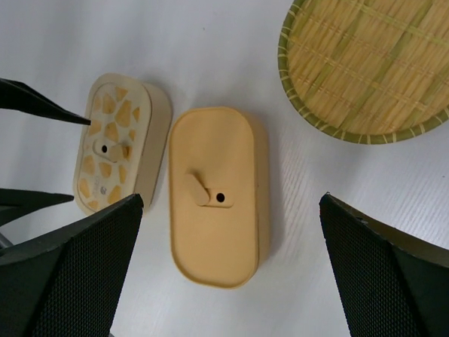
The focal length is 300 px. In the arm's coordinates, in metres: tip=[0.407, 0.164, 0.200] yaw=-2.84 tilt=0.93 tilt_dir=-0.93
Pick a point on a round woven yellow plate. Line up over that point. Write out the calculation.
Round woven yellow plate: pixel (377, 50)
Where the gripper would land: (300, 175)
Error right in the image ≈ 0.074 m
Error up in the image ≈ 0.120 m
Image right, in the arm's axes = (cos(yaw), sin(yaw)) = (cos(-2.84), sin(-2.84)) = (-0.955, -0.297)
Image up, in the arm's axes = (-sin(yaw), cos(yaw)) = (0.297, -0.955)
Move = error right · image right + error up · image up = 0.074 · (-0.955, -0.297) + 0.120 · (0.297, -0.955) = (-0.035, -0.137) m
Target = tip + move = (0.407, 0.164) + (-0.035, -0.137) = (0.372, 0.027) m
Length of the move = √((-0.035)² + (-0.137)²) = 0.141 m
Lined up to begin with (within 0.02 m)? 0.141 ≥ 0.02, so no
